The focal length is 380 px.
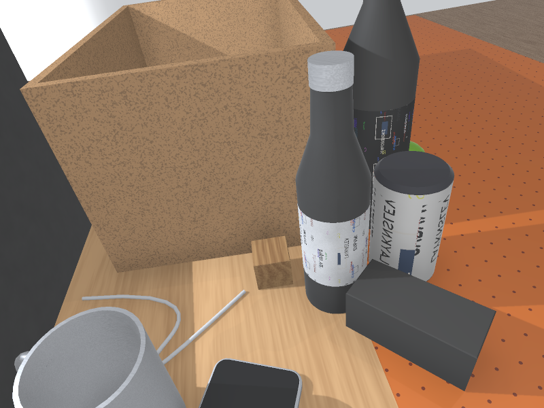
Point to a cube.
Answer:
(271, 262)

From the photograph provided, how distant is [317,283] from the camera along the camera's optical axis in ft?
1.132

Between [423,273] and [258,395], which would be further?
[423,273]

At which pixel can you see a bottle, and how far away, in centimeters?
[332,186], 27.6 centimeters

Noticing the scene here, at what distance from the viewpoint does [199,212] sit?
399 millimetres

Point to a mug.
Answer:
[94, 366]

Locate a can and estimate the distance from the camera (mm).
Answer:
[409, 211], 316 mm

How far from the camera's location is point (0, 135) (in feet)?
3.063

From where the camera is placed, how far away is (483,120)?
2.053 ft

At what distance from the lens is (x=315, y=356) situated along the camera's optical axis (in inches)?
13.00

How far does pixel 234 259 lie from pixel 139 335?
17.8cm

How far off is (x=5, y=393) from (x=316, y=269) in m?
0.794

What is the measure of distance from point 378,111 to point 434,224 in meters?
0.118

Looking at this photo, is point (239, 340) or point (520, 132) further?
point (520, 132)

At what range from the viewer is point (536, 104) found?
649 mm

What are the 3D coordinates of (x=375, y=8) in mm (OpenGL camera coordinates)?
(89, 169, -327)

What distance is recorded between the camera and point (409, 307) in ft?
0.995

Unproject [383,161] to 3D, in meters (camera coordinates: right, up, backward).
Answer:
(0.101, 0.038, -0.341)

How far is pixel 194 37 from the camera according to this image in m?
0.639

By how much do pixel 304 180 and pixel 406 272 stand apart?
0.497ft

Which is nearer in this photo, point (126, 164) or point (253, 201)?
point (126, 164)
